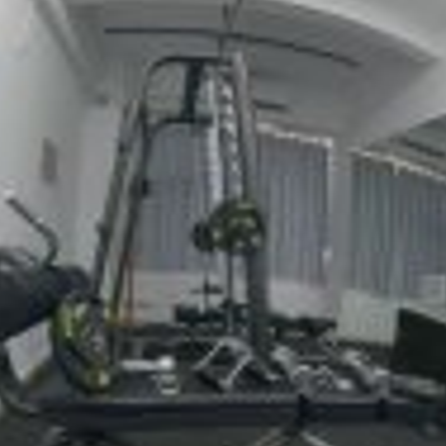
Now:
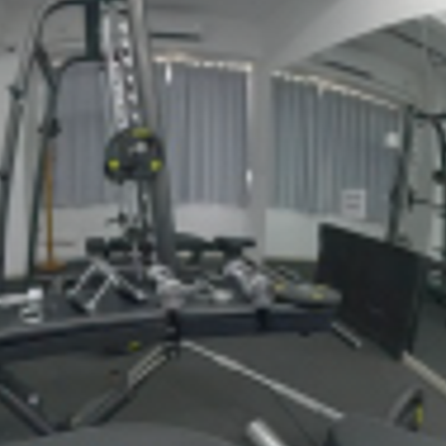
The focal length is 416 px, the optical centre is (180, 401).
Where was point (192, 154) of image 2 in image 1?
[273, 228]
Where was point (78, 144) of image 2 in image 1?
[164, 208]
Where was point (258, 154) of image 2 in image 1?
[337, 233]
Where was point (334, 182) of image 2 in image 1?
[405, 264]
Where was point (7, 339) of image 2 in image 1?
[141, 407]
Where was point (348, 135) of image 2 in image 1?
[421, 216]
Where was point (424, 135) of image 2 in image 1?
out of view
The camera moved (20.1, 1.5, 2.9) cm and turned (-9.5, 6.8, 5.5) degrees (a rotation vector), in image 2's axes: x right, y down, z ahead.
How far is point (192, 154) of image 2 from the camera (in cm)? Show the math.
In image 1: (273, 228)
Lens distortion: too large to triangulate
Depth by eye ~ 401.8 cm
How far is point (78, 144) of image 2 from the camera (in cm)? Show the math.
In image 1: (164, 208)
Lens distortion: too large to triangulate
Depth by eye ~ 369.5 cm
